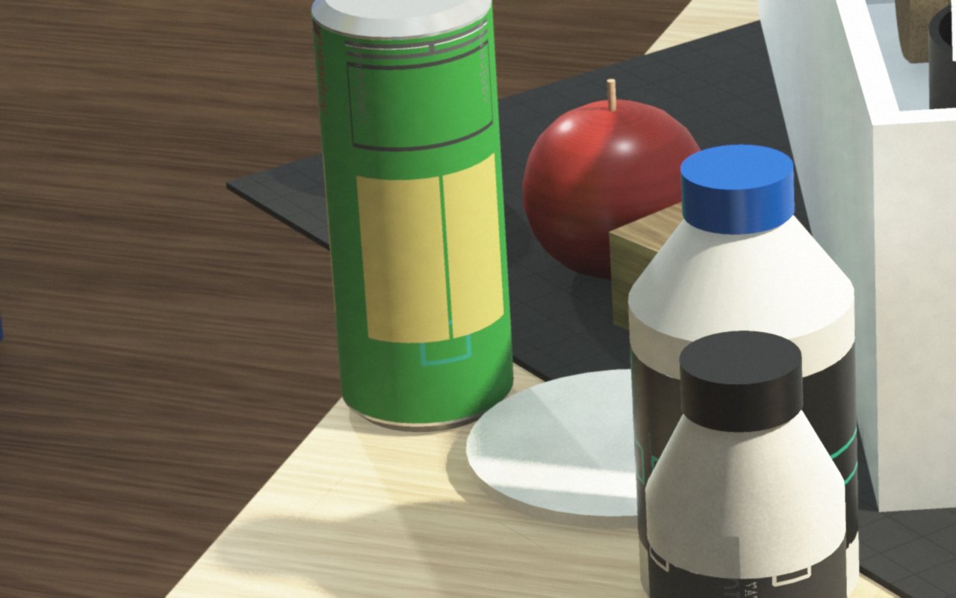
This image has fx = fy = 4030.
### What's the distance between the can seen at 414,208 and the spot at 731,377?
9.0 inches

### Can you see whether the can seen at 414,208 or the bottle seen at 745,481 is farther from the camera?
the can

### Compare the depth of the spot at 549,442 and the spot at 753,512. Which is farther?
the spot at 549,442

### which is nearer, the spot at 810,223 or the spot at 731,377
the spot at 731,377

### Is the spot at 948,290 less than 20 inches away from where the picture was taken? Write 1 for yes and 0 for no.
0

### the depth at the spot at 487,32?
46.5 inches

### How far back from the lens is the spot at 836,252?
48.9 inches

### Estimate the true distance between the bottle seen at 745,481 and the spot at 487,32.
9.6 inches

